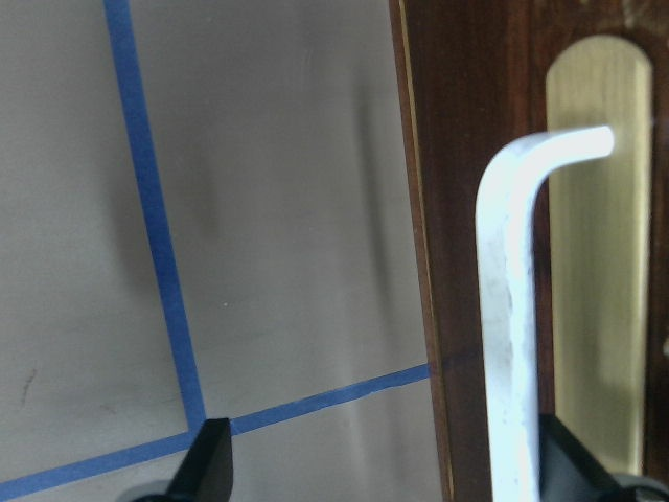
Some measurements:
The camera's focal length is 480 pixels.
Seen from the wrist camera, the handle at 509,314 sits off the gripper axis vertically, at 1.8 in up.
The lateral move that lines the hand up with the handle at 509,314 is 1.3 in to the right.
